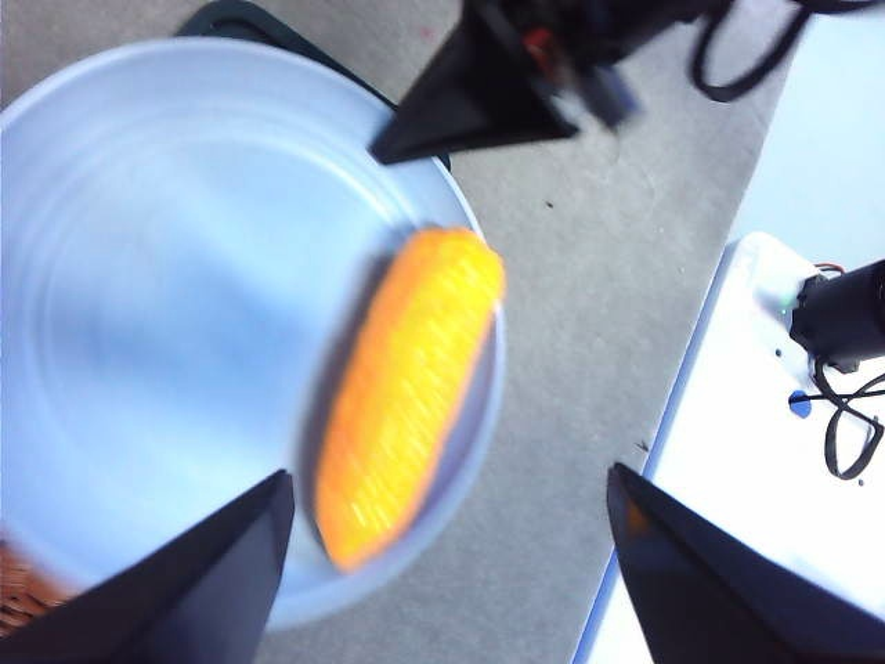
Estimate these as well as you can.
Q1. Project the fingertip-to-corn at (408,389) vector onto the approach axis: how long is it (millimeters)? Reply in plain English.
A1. 124 mm.

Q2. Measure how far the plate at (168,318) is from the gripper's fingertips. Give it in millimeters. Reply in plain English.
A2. The gap is 156 mm.

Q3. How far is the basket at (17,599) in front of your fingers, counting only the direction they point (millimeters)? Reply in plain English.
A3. About 71 mm, forward only.

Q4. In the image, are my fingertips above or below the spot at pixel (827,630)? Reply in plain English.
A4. The fingertips appear above the spot at pixel (827,630) in the image.

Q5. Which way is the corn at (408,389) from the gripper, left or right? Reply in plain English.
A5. The corn at (408,389)? left.

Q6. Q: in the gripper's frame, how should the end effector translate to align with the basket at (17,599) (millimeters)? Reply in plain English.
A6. That's 157 mm to the left and 97 mm down.

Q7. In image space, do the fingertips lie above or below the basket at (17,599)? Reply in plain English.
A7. The fingertips appear above the basket at (17,599) in the photo.

